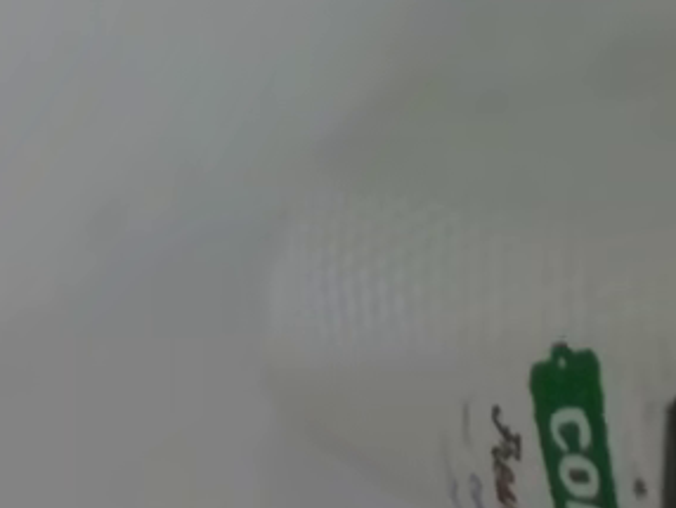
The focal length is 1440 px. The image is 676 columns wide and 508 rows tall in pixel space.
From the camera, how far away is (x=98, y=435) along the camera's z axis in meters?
0.313

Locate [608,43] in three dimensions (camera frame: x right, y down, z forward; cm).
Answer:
(4.6, -3.6, 24.1)

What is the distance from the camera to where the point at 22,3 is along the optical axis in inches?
12.78

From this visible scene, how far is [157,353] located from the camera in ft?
0.994

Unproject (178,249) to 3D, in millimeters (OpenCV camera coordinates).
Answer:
(-32, -1, 299)

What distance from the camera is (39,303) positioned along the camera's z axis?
323mm

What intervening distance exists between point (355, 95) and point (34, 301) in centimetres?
9.5

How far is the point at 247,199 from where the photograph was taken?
0.289 meters

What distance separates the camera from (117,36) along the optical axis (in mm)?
308

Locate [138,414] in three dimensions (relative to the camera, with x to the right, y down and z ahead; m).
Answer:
(-0.041, 0.033, 0.306)

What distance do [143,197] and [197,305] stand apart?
27 millimetres

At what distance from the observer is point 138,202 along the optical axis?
30.5cm

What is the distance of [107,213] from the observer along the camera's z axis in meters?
0.311

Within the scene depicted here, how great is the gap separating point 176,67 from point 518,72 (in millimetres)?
80

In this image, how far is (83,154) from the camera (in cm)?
31.5

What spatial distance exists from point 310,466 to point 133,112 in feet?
0.274
